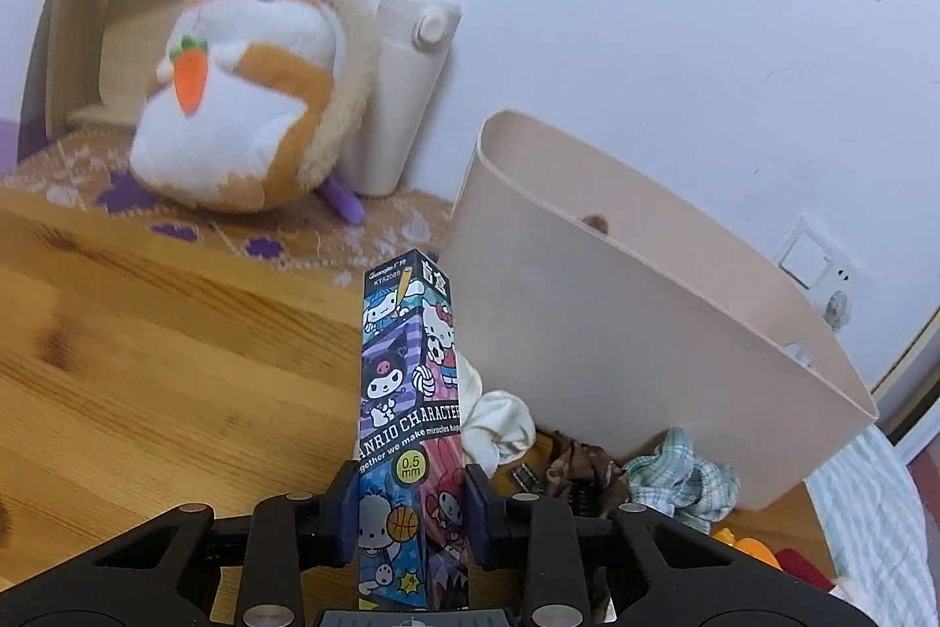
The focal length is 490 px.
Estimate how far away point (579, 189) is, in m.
0.35
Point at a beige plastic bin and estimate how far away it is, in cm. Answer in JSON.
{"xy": [653, 326], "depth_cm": 18.7}
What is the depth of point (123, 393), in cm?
19.2
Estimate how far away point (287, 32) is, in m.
0.24
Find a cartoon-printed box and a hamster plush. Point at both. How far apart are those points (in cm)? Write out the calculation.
Cartoon-printed box: at (412, 534), depth ≈ 12.0 cm
Hamster plush: at (248, 118), depth ≈ 24.4 cm
Difference across the image ≈ 20.2 cm
Depth difference = 24.4 − 12.0 = 12.4 cm
Distance = √(difference across the image² + depth difference²) = √(20.2² + 12.4²) = 23.7 cm
